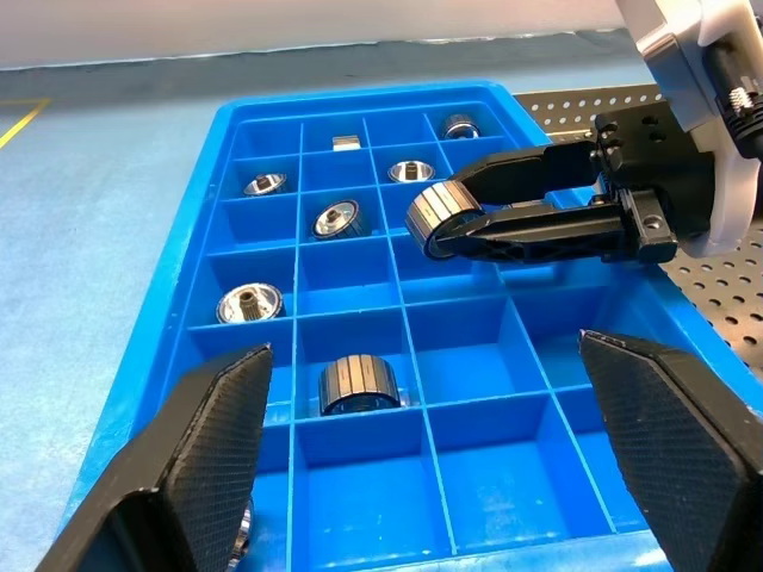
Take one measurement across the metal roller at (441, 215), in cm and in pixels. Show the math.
True size ≈ 3.3 cm
Edges: (419, 245), (463, 187)
Size in the image = √((463 - 419)² + (245 - 187)²) = 73 px
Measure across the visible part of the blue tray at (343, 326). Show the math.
True size ≈ 22.6 cm
Edges: (137, 327), (709, 325)
Size in the image = √((709 - 137)² + (327 - 325)²) = 572 px
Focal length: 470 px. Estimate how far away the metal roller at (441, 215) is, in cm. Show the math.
Depth = focal length · true size / size in the image = 470 · 3.3 / 73 = 21.2 cm
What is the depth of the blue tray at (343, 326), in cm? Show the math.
Depth = focal length · true size / size in the image = 470 · 22.6 / 572 = 18.6 cm
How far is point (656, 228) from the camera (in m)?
0.168
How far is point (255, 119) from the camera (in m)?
0.361
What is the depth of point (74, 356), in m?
0.252
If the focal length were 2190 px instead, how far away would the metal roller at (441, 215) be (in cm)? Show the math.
Depth = focal length · true size / size in the image = 2190 · 3.3 / 73 = 99.0 cm
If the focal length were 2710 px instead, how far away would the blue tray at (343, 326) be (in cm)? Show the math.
Depth = focal length · true size / size in the image = 2710 · 22.6 / 572 = 107.1 cm
